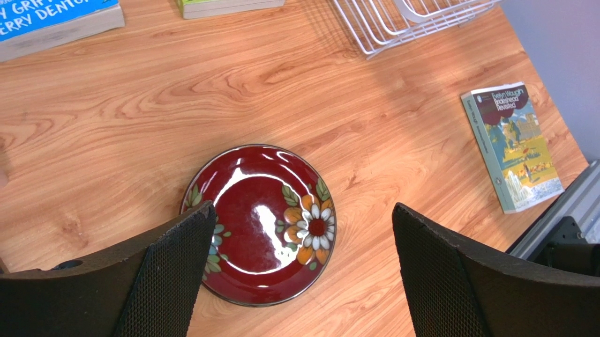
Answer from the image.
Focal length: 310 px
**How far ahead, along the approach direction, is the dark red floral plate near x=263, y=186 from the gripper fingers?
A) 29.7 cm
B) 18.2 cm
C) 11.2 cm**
C

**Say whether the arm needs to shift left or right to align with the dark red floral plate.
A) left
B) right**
A

